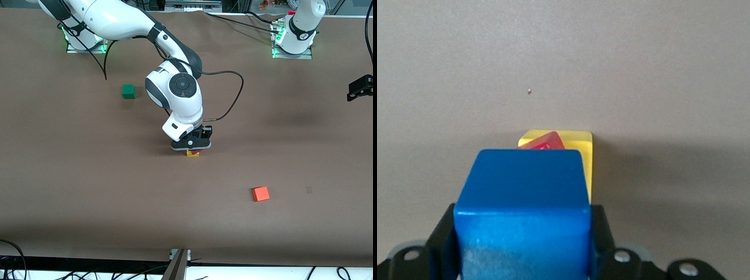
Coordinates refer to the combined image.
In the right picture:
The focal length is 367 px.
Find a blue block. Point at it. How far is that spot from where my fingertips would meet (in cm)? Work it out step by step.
Where the fingertips would meet: pixel (529, 225), depth ≈ 16.4 cm
Blue block: pixel (522, 200), depth ≈ 14.3 cm
Ahead = object depth − fingertip depth = 14.3 − 16.4 = -2.1 cm
Right of the fingertips ≈ -0.1 cm
Down from the fingertips ≈ -1.8 cm
Total distance = √(ahead² + right² + down²) = √((-2.1)² + (-0.1)² + (-1.8)²) = 2.8 cm
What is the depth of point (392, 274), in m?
0.107
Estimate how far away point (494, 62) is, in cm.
29.0
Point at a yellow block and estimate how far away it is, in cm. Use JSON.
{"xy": [580, 139], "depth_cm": 25.7}
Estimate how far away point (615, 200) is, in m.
0.285
